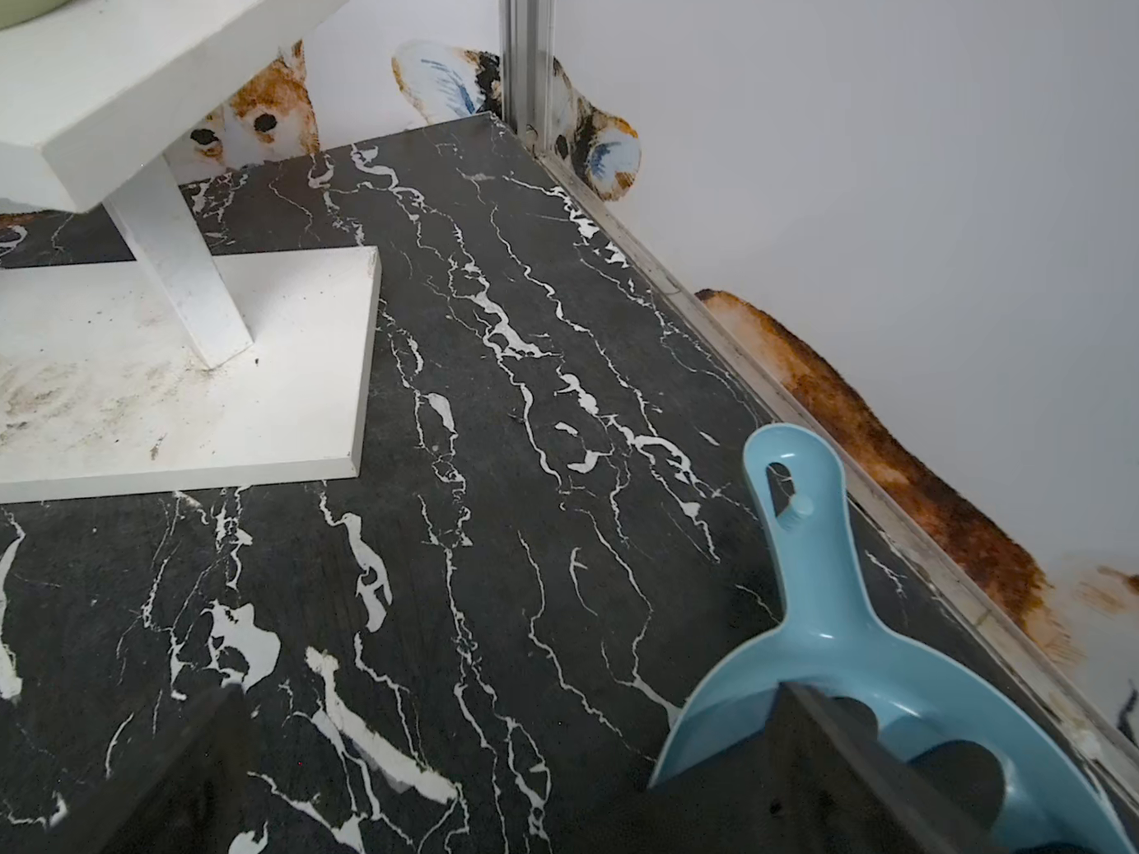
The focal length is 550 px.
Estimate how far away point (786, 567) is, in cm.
20.0
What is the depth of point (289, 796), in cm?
18.6
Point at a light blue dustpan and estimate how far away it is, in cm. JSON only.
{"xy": [828, 647], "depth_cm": 19.1}
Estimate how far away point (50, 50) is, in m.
0.157
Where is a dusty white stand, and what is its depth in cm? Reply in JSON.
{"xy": [43, 112], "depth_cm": 13.2}
